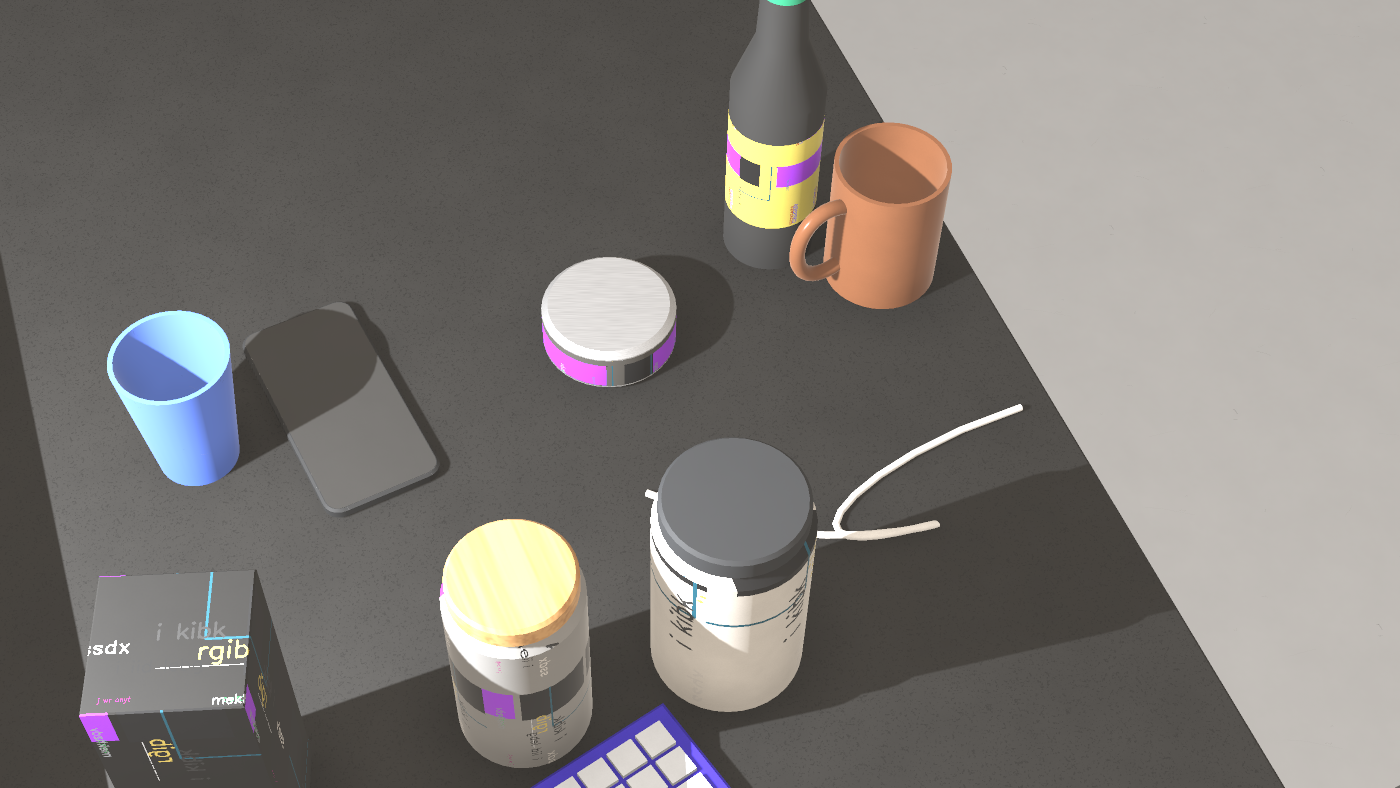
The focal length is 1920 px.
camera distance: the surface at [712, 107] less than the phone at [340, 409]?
no
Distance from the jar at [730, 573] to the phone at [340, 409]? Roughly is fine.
approx 0.3 m
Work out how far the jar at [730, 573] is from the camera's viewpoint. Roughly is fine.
It's about 1.0 m away.
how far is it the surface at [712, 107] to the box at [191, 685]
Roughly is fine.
Roughly 0.6 m.
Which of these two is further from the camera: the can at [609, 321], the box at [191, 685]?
The farther one is the can.
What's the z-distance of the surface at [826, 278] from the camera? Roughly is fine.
The surface at [826, 278] sits about 1.3 m away.
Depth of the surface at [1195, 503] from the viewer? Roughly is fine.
Its depth is about 2.1 m.
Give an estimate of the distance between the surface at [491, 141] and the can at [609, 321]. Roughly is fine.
Around 0.2 m.
